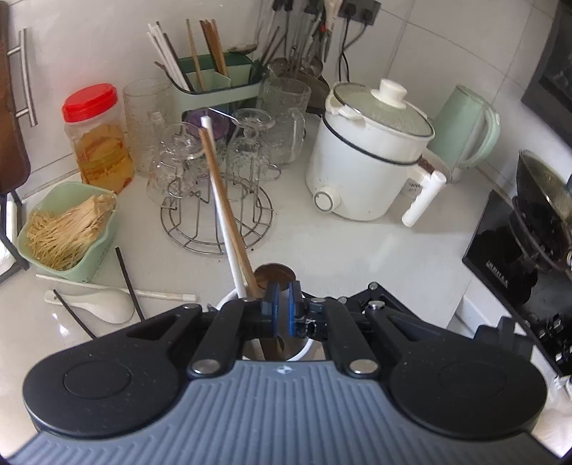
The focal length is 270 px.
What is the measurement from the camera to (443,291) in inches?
14.89

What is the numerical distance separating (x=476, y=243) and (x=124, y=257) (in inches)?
25.09

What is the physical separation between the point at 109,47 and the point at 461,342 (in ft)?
1.66

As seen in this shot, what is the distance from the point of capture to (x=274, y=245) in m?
0.38

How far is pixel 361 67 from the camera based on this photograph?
733 mm

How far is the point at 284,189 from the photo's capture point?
457 millimetres

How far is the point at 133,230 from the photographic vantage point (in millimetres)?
341

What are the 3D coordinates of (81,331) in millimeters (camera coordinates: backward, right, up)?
(-231, -243, -125)

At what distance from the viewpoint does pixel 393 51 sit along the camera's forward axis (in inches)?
30.15

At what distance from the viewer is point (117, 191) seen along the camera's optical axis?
37.5 centimetres

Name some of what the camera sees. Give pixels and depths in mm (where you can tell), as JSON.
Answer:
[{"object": "white electric pot", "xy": [368, 157], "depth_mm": 341}, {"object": "green utensil holder", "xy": [214, 78], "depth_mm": 394}, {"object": "white ceramic spoon", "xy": [103, 304], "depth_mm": 250}, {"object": "mug", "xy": [301, 350]}, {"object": "green kettle", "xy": [464, 128], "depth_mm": 513}, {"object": "stove", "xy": [500, 257], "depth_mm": 448}]

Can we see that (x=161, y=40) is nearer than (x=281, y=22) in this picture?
Yes

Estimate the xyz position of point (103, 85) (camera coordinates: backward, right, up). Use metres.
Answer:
(-0.297, -0.278, 0.215)

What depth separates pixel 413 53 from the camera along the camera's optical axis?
2.406 feet

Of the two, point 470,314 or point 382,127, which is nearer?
point 382,127

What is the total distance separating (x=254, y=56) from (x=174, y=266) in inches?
15.84

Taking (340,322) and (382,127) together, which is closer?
(340,322)

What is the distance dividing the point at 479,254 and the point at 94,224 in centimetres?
64.0
